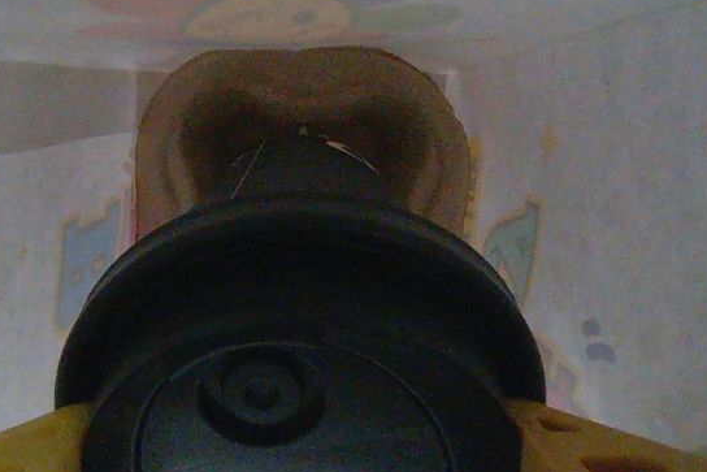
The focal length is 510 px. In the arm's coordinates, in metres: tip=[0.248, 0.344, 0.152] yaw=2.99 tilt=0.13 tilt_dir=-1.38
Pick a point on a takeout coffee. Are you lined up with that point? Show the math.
Takeout coffee: pixel (298, 372)
Spot straight below the gripper: (299, 434)
Gap right in the picture ≈ 0.001 m
Gap up in the picture ≈ 0.022 m
Picture right, in the arm's axes = (cos(yaw), sin(yaw)) = (cos(2.99), sin(2.99)) = (-0.989, 0.151)
Picture up, in the arm's axes = (-sin(yaw), cos(yaw)) = (-0.151, -0.989)
Move = gap right × picture right + gap up × picture up = 0.001 × (-0.989, 0.151) + 0.022 × (-0.151, -0.989) = (-0.004, -0.022) m
Target = tip + move = (0.248, 0.344) + (-0.004, -0.022) = (0.244, 0.322) m
Length of the move = √((-0.004)² + (-0.022)²) = 0.022 m
Lined up (within 0.02 m)? 0.022 ≥ 0.02, so no
